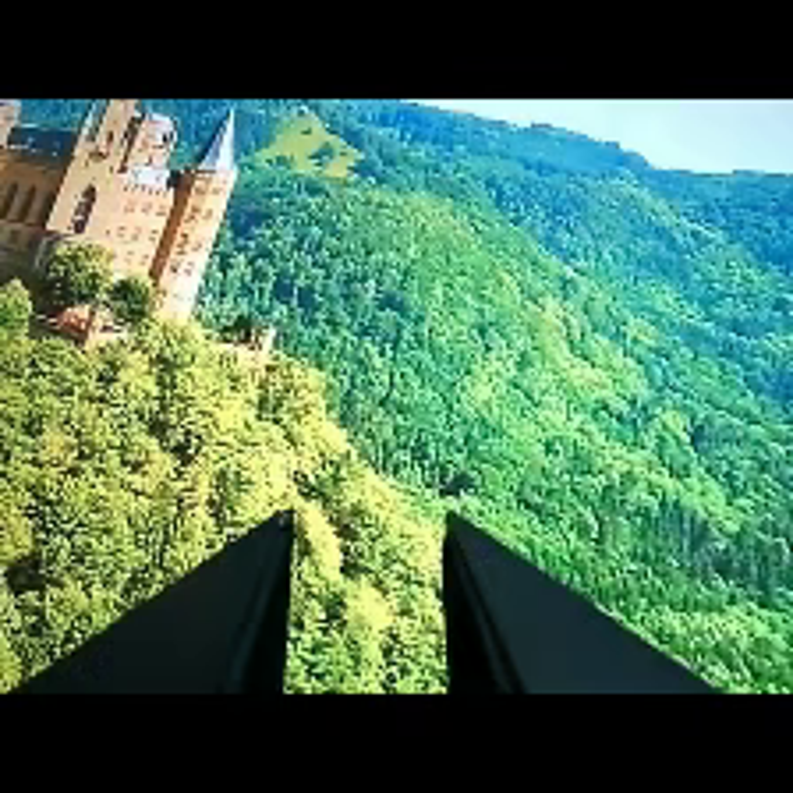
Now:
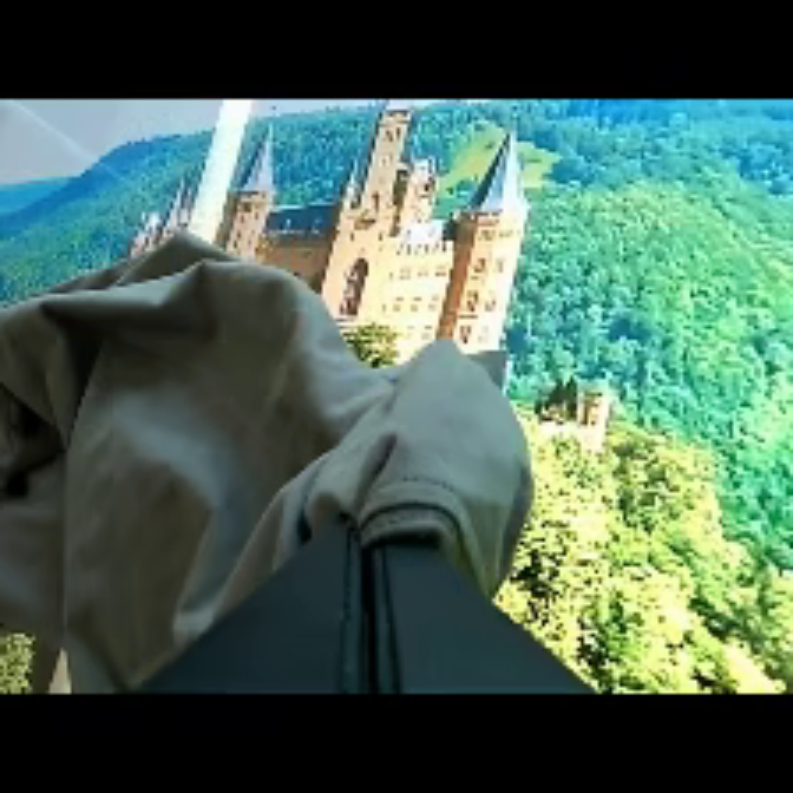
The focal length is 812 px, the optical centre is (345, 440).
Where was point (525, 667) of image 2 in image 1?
on the gripper
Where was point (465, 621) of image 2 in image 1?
on the gripper
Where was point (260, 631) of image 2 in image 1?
on the gripper
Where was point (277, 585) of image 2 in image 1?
on the gripper
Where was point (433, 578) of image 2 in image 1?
on the gripper
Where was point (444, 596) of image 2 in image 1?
on the gripper
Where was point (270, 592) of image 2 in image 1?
on the gripper
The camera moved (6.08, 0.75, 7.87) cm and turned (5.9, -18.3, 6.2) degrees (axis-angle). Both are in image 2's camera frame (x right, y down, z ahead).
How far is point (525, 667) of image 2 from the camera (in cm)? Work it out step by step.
Match in image 1: it moves with the camera, so can't triangulate
Estimated depth ≈ 10.3 cm
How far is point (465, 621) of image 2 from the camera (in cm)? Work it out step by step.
Match in image 1: it moves with the camera, so can't triangulate
Estimated depth ≈ 11.5 cm
